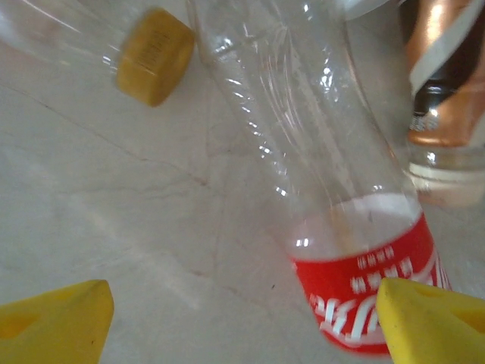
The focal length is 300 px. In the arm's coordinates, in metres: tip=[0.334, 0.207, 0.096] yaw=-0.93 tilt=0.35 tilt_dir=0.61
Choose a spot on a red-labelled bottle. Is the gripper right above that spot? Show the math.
Red-labelled bottle: at (333, 228)
Going straight down, the gripper lands at: (241, 229)
Gap right in the image ≈ 0.037 m
Gap up in the image ≈ 0.013 m
Image right, in the arm's axes = (cos(yaw), sin(yaw)) = (cos(-0.93), sin(-0.93)) = (0.598, -0.802)
Image up, in the arm's axes = (-sin(yaw), cos(yaw)) = (0.802, 0.598)
Move = gap right · image right + gap up · image up = 0.037 · (0.598, -0.802) + 0.013 · (0.802, 0.598) = (0.033, -0.022) m
New position = tip + move = (0.334, 0.207) + (0.033, -0.022) = (0.367, 0.185) m
Distance to move = √(0.033² + (-0.022)²) = 0.040 m
Lined up (within 0.02 m)? 0.040 ≥ 0.02, so no
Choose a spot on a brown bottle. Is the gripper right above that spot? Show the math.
Brown bottle: at (443, 91)
Going straight down, the gripper lands at: (241, 229)
Gap right in the image ≈ 0.086 m
Gap up in the image ≈ 0.068 m
Image right, in the arm's axes = (cos(yaw), sin(yaw)) = (cos(-0.93), sin(-0.93)) = (0.598, -0.802)
Image up, in the arm's axes = (-sin(yaw), cos(yaw)) = (0.802, 0.598)
Move = gap right · image right + gap up · image up = 0.086 · (0.598, -0.802) + 0.068 · (0.802, 0.598) = (0.106, -0.028) m
New position = tip + move = (0.334, 0.207) + (0.106, -0.028) = (0.440, 0.179) m
Distance to move = √(0.106² + (-0.028)²) = 0.110 m
Lined up (within 0.02 m)? 0.110 ≥ 0.02, so no
